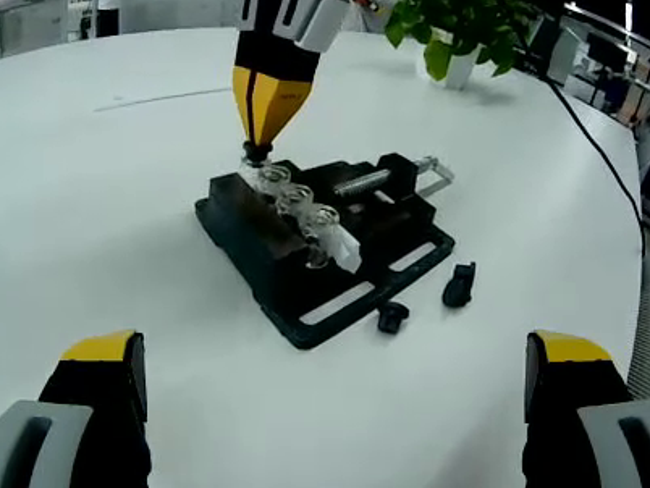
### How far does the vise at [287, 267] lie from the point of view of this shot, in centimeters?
17.0

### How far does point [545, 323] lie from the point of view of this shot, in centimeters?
20.9

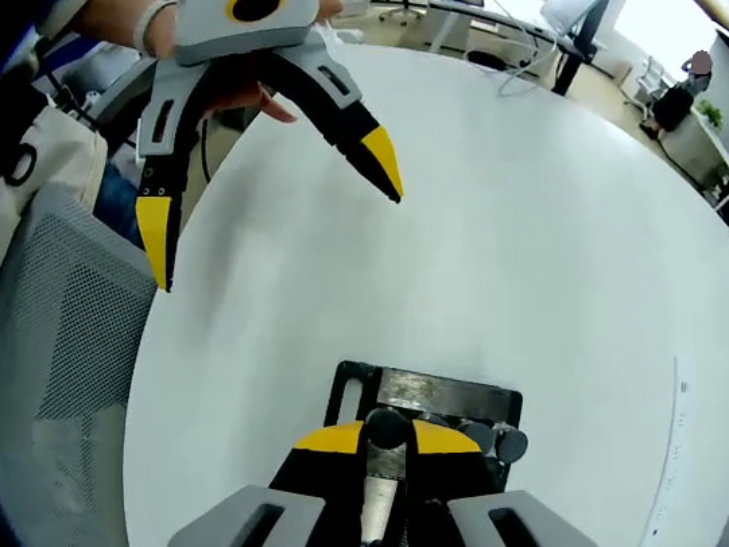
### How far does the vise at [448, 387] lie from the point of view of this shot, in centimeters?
14.4

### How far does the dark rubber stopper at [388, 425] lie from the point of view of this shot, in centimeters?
10.6

